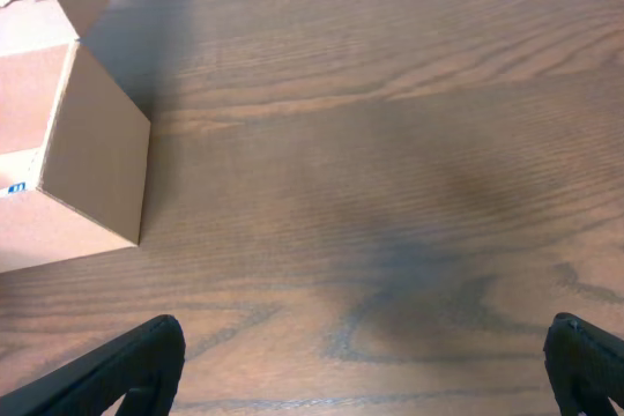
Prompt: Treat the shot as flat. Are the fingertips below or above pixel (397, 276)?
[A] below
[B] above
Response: A

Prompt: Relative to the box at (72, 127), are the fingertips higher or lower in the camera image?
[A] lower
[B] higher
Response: A

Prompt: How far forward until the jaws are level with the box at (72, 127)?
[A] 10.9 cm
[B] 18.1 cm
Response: B

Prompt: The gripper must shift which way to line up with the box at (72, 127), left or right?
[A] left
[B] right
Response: A

